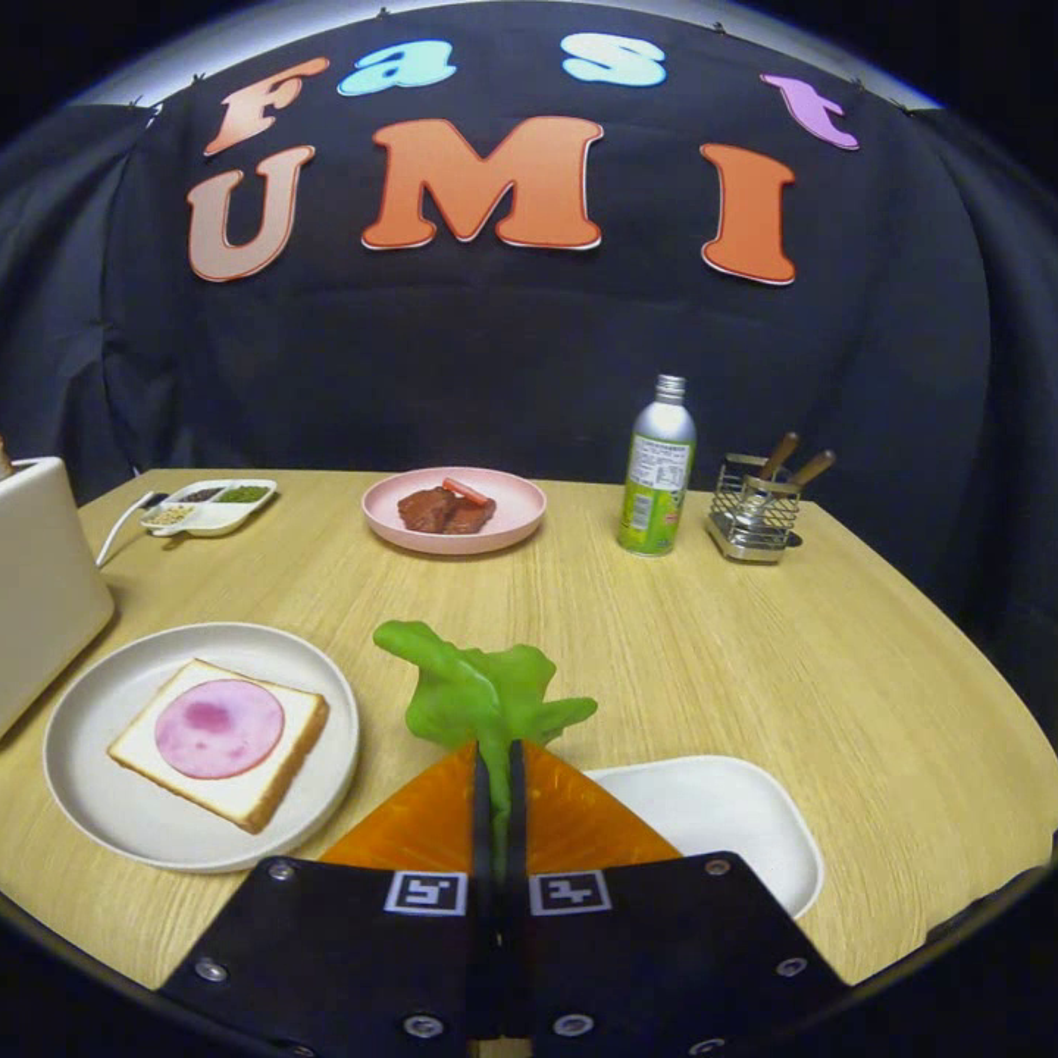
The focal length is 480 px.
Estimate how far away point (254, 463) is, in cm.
85.8
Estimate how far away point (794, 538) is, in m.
0.52
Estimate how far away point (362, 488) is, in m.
0.64
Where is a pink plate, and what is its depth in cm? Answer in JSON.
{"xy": [512, 490], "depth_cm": 59.4}
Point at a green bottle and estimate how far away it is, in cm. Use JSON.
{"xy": [661, 428], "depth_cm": 41.9}
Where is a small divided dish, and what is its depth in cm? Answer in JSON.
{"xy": [218, 516], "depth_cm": 50.6}
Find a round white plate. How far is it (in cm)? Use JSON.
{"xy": [199, 847], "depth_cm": 14.6}
